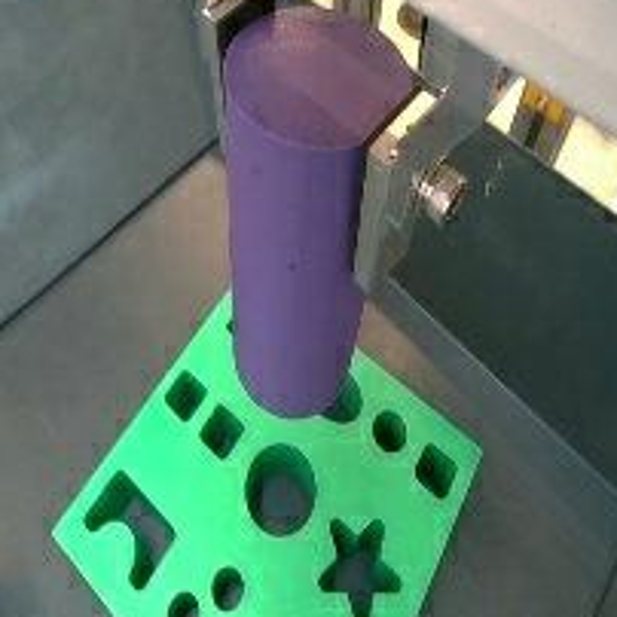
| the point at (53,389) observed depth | 43.1 cm. |
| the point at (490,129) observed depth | 37.4 cm. |
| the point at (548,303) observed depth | 39.5 cm. |
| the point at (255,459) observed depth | 36.4 cm. |
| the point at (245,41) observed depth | 12.9 cm. |
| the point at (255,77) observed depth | 12.2 cm. |
